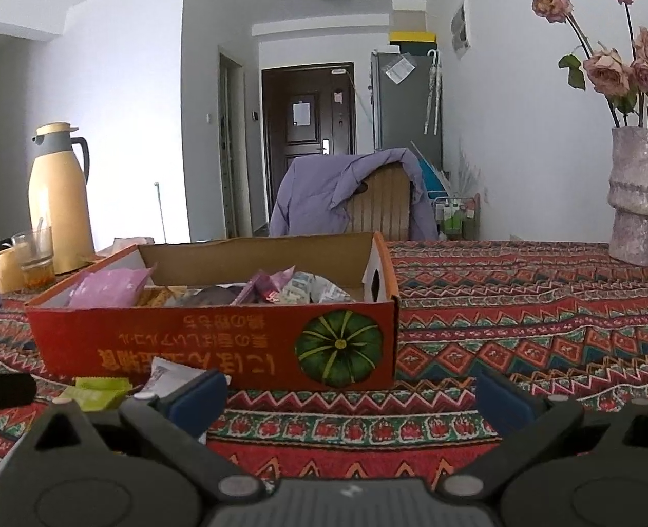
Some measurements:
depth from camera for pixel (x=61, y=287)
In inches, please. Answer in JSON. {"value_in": 12.8}
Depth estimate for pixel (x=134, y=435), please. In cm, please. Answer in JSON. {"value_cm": 7.2}
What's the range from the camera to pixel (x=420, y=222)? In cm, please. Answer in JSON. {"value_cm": 122.1}
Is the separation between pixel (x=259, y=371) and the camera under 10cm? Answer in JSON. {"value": false}
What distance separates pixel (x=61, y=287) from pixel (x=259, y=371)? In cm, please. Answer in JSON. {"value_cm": 24.0}
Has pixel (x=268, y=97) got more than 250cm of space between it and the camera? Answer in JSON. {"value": true}
